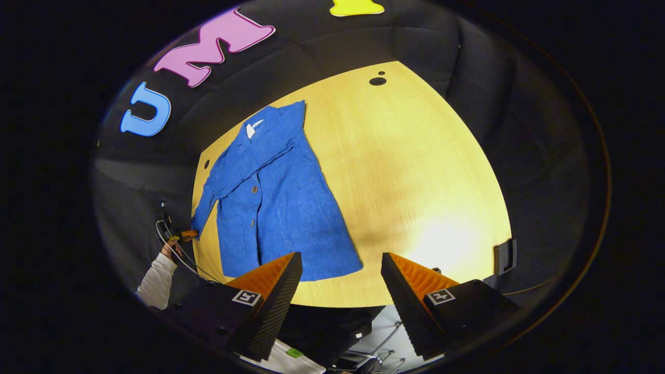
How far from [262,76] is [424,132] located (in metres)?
0.537

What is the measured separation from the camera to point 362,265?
0.279 meters

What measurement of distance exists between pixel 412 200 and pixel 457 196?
3.65 inches

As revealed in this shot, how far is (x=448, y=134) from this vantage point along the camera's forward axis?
278 millimetres

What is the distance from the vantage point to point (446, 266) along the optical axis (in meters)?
0.217

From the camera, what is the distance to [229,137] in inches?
24.53

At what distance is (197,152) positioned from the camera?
2.287 ft

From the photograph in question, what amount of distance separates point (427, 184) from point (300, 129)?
36.5 cm

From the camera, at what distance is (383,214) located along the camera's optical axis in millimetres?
296

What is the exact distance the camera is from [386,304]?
9.35 inches

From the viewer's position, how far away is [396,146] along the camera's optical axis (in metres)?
0.321

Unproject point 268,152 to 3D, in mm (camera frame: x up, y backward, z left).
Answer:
(130, -454, 194)

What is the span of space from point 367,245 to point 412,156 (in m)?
0.221

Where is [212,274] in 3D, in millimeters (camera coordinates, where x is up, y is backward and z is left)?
(-389, -455, 498)

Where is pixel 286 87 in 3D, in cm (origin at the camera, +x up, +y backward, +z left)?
(44.2, -49.0, 17.7)

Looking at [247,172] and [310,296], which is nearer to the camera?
[310,296]

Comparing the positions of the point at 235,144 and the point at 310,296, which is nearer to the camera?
the point at 310,296

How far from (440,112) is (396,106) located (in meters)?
0.115

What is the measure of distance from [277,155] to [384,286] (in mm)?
444

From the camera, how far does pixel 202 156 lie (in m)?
0.717

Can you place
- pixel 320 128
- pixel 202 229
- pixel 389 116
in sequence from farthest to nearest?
pixel 202 229 > pixel 320 128 > pixel 389 116

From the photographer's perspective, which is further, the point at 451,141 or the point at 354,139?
the point at 354,139

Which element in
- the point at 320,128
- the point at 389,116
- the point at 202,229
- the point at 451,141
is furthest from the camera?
the point at 202,229
